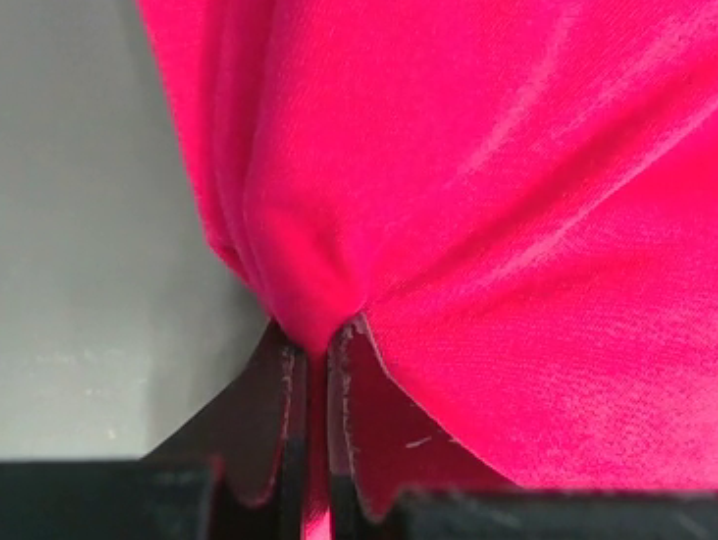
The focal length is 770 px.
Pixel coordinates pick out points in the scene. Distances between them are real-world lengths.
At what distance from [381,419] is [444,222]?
2.27 inches

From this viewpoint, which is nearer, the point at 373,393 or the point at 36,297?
the point at 373,393

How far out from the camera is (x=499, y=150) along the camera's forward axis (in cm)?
13.9

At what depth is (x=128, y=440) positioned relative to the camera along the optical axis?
0.16 metres

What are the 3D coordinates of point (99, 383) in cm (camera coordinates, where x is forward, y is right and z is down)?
(15.4, -5.3, 2.3)

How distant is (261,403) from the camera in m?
0.10

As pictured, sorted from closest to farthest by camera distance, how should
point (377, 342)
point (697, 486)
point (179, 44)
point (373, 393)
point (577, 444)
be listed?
1. point (697, 486)
2. point (373, 393)
3. point (179, 44)
4. point (377, 342)
5. point (577, 444)

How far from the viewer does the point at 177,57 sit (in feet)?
0.40

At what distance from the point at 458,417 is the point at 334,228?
55mm

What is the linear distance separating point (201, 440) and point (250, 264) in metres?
0.06

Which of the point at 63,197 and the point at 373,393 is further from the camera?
the point at 63,197

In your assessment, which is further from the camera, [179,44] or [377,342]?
[377,342]

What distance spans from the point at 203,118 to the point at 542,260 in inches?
2.84

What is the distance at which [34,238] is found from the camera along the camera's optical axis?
133 mm

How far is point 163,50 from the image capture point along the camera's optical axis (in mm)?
122

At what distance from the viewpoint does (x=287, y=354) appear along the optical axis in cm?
11.8

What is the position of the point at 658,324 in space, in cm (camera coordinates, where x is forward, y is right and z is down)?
(16.8, 6.3, 1.2)

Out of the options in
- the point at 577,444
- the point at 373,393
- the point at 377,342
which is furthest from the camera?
the point at 577,444

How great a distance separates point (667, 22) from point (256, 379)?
0.10 m

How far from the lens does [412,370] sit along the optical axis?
0.510ft

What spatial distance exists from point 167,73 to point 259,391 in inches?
2.21

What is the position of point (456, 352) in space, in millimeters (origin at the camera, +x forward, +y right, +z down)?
(158, 19, 16)

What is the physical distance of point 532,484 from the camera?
1.37 inches
